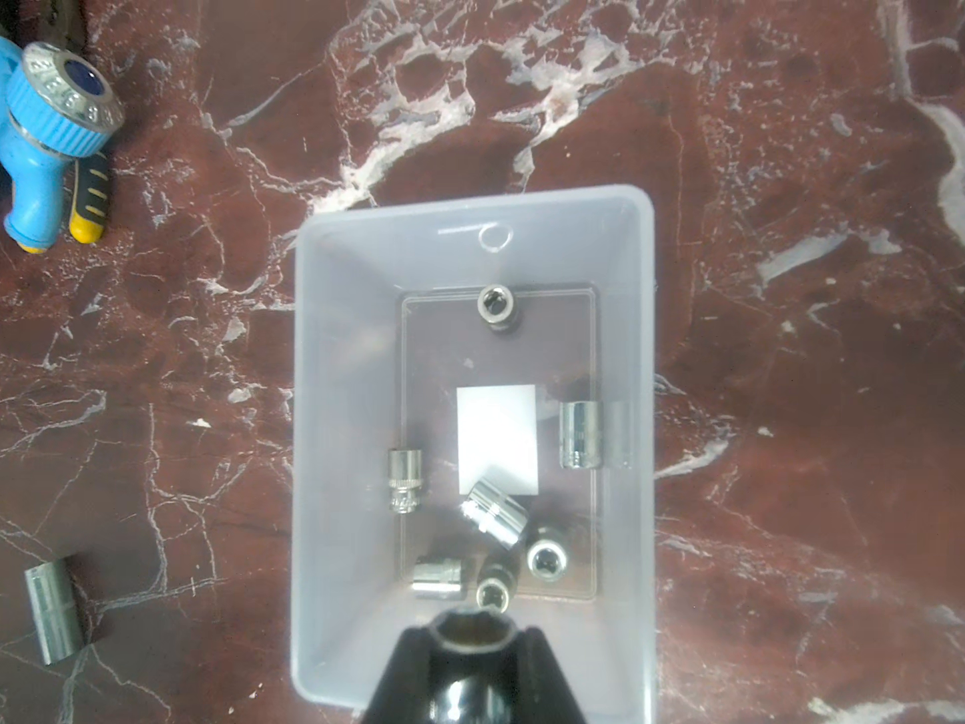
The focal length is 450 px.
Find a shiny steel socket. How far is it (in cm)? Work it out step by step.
Position in the image: (490, 509)
Edge pixels: (468, 495), (522, 532)
Span in pixels = √((522 - 468)² + (532 - 495)²) = 65 px
Real span ≈ 2.6 cm
Distance from the camera = focal length · real span / span in pixels = 450 · 2.6 / 65 = 18.0 cm
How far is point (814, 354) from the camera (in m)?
0.179
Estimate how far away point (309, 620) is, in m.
0.148
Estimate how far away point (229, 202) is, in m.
0.237
